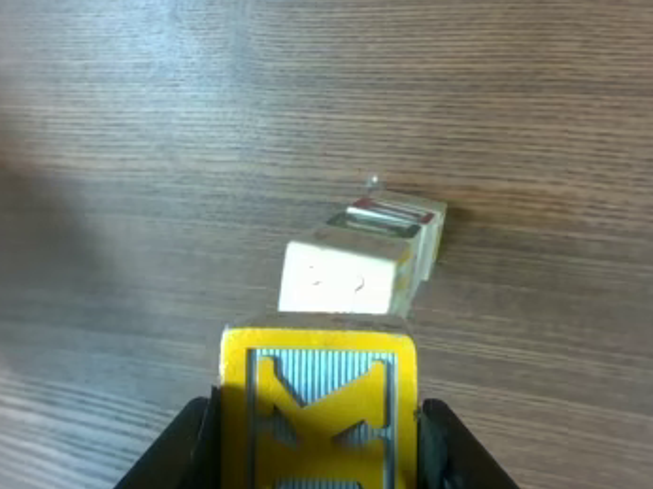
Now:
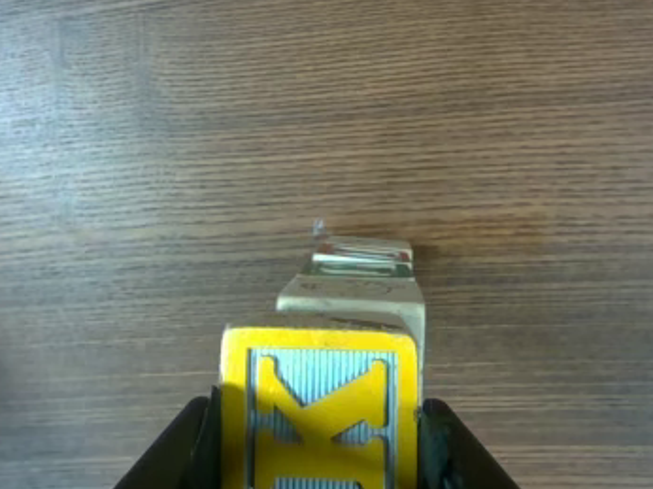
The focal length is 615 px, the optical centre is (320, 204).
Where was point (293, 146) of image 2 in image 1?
[358, 108]
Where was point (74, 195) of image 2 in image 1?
[176, 130]
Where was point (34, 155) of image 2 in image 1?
[148, 93]
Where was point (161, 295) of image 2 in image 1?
[237, 221]
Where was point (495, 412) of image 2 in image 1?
[505, 361]
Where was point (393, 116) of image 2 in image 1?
[448, 90]
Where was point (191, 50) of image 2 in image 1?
[280, 14]
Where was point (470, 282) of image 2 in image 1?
[499, 246]
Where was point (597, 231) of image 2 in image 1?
[624, 216]
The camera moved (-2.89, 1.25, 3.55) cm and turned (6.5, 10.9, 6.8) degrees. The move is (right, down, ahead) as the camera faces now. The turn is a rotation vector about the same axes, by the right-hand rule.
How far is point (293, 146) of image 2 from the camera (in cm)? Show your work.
Same point in image 1: (358, 108)
Lens distortion: small
With the camera's turn undone = (358, 108) rotated by (-6.5, -10.9, -6.8) degrees = (233, 181)
Disparity in x = 233 - 293 = -60 px
Pixels from centre = 233 - 320 = -87 px
Depth = (focal length * move right - pixels from centre * move ahead) / disparity = (615 * (-2.89) - (-87) * 3.55) / (-60) = (-1777.35 - (-308.85)) / (-60) = -1468.5 / (-60) = 24.5 cm
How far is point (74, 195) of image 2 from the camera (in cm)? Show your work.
Same point in image 1: (176, 130)
Lens distortion: small
With the camera's turn undone = (176, 130) rotated by (-6.5, -10.9, -6.8) degrees = (42, 223)
Disparity in x = 42 - 74 = -32 px
Pixels from centre = 42 - 320 = -278 px
Depth = (focal length * move right - pixels from centre * move ahead) / disparity = (615 * (-2.89) - (-278) * 3.55) / (-32) = (-1777.35 - (-986.9)) / (-32) = -790.45 / (-32) = 24.7 cm
